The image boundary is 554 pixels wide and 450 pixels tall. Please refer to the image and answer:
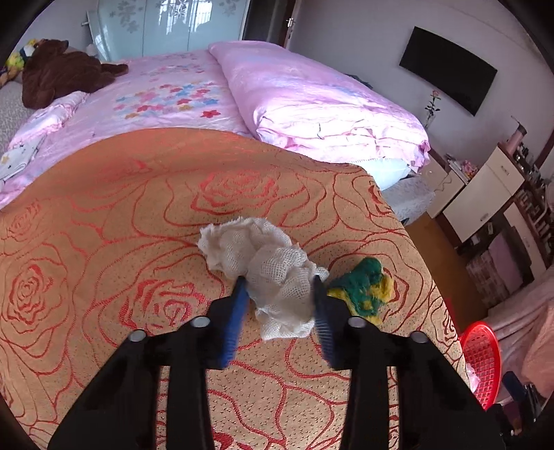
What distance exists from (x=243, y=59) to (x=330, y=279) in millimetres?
900

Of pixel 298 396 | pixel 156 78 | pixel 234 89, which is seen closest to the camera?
pixel 298 396

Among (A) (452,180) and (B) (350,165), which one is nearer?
(B) (350,165)

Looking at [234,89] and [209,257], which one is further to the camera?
[234,89]

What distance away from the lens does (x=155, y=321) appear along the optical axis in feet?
0.361

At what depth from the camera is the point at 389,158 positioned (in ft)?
2.229

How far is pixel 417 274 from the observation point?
7.14 inches

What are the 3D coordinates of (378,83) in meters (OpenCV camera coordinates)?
(1.106, -1.605, 1.717)

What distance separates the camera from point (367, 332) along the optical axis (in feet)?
0.223

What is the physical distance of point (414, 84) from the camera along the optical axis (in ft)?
4.415

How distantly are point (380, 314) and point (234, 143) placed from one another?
0.806 feet

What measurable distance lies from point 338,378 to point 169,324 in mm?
116

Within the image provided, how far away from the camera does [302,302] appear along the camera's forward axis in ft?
0.339

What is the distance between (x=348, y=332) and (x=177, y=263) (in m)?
0.118

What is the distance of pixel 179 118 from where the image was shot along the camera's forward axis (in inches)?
19.89

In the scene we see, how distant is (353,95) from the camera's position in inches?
22.62

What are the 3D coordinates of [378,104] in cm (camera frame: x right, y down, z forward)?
(37.5, -47.0, 62.5)

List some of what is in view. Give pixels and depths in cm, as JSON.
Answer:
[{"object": "green-and-yellow scouring sponge", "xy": [364, 289], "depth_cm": 12.9}, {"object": "crumpled white gauze cloth", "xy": [267, 273], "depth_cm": 10.6}, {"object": "rose-patterned bed cover", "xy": [104, 215], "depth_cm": 14.0}]
